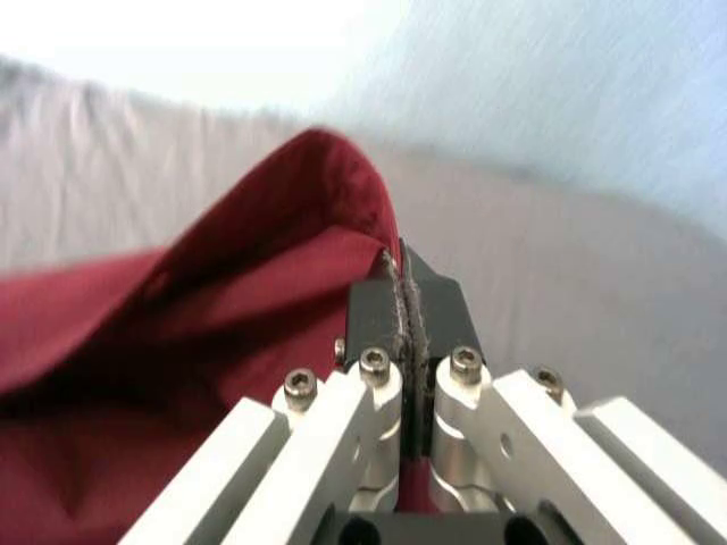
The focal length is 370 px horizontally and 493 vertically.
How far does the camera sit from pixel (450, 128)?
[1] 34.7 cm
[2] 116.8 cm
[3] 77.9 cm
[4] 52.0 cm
1
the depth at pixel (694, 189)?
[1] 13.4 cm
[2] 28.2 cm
2
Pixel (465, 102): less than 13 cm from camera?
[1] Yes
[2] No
2
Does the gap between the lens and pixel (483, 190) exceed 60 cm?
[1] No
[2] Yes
1
